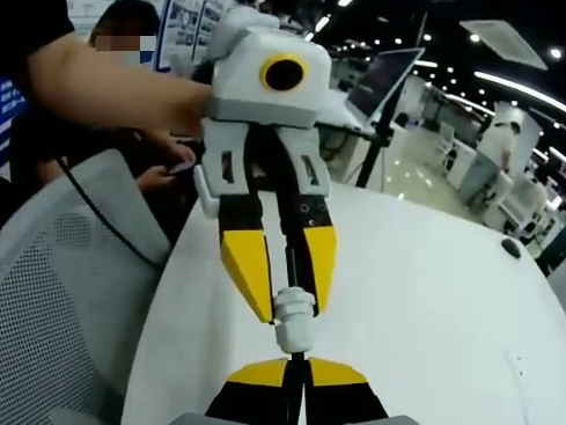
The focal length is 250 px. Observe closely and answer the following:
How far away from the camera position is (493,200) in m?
2.65

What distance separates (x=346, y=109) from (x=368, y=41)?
5.58 meters

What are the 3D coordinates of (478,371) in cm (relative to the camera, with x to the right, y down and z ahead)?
(30.3, 23.2, 22.4)

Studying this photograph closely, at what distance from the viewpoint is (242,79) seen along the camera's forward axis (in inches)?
5.18

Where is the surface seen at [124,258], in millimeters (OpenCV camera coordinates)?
(-186, 49, 239)

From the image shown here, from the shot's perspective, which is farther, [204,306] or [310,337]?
[204,306]

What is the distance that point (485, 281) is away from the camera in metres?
0.41

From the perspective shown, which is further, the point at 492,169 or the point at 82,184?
the point at 492,169

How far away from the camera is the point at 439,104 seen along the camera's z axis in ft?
14.58

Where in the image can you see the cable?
[295, 385]

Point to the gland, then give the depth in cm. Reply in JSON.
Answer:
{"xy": [295, 306], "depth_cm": 10.9}

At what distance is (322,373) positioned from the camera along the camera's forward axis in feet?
0.26

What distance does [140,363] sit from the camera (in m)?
0.18

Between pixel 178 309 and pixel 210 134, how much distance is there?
0.656 ft

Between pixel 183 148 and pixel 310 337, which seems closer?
pixel 310 337

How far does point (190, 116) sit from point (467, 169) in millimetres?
4144

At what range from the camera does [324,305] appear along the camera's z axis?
0.12 metres

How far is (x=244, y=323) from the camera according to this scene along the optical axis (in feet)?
0.83

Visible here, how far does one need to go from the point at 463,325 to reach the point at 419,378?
15.6 cm
